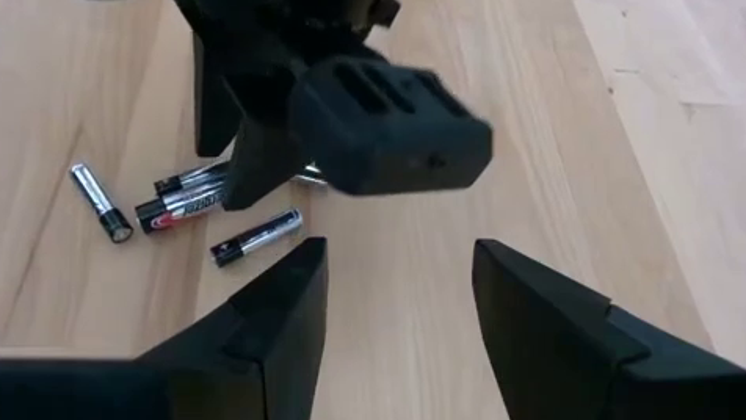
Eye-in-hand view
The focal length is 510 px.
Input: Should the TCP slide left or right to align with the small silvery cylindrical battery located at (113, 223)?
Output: Left
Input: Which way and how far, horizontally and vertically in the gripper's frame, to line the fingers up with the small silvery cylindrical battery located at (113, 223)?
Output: 118 millimeters to the left / 47 millimeters down
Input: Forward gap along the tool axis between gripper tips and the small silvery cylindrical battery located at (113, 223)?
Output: Approx. 103 millimeters
